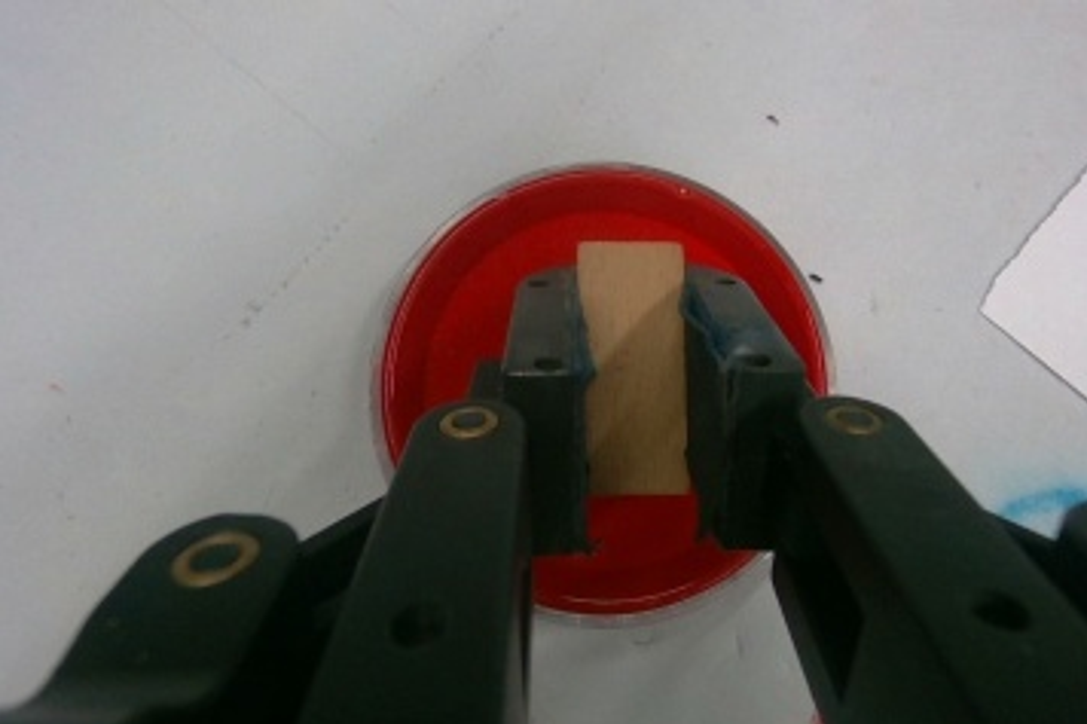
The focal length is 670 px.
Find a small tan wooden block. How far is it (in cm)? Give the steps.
Pixel: (630, 273)
Edges: (629, 244), (636, 492)
Size in the image = sqrt((636 - 629)^2 + (492 - 244)^2) = 248 px
Actual size: about 3.8 cm
Distance from the camera = focal length * actual size / size in the image = 670 * 3.8 / 248 = 10.3 cm
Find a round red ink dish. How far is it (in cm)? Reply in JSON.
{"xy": [651, 569], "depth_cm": 11.0}
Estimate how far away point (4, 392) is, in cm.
12.4
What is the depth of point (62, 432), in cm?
12.3
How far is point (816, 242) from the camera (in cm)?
13.1
